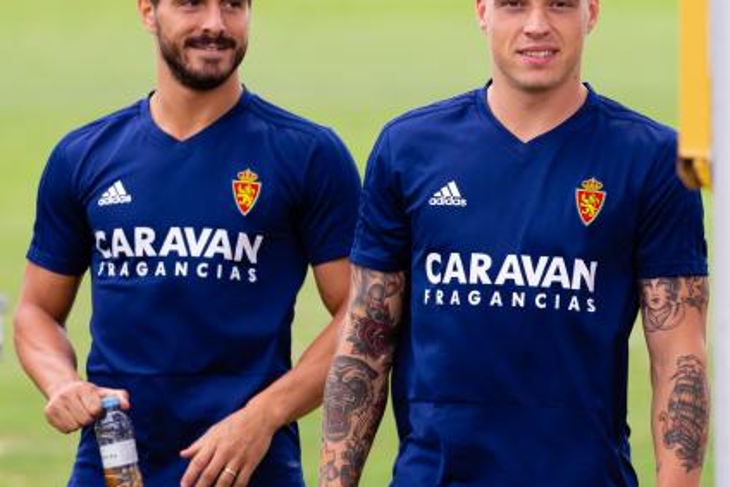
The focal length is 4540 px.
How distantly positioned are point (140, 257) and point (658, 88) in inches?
1662

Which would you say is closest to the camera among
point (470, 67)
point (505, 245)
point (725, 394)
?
point (725, 394)

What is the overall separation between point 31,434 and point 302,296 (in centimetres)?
748

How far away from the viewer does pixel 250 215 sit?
10865 millimetres

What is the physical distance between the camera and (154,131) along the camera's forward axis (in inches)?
439

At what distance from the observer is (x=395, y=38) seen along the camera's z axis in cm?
6789

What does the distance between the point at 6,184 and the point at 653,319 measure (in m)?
29.7

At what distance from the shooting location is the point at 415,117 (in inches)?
398

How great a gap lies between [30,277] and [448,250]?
1.81 metres

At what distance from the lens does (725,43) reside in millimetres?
7490

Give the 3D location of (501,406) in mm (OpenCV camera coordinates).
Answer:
(296, 354, 9808)

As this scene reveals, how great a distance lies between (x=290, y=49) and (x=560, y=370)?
5418cm

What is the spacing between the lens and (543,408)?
981 cm

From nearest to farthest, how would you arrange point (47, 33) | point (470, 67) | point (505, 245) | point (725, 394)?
point (725, 394) → point (505, 245) → point (470, 67) → point (47, 33)

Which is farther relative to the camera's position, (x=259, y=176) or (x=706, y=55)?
(x=259, y=176)

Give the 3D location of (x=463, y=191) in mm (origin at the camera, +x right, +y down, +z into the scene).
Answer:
(215, -112, 9850)

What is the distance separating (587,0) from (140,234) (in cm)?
148

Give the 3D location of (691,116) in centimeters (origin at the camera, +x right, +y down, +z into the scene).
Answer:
(56, -22, 785)

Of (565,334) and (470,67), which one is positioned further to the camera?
(470,67)

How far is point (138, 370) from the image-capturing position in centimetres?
1091

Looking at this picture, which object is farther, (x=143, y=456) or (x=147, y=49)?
(x=147, y=49)

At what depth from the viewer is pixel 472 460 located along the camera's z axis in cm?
979

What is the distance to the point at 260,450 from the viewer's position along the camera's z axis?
10.6 m
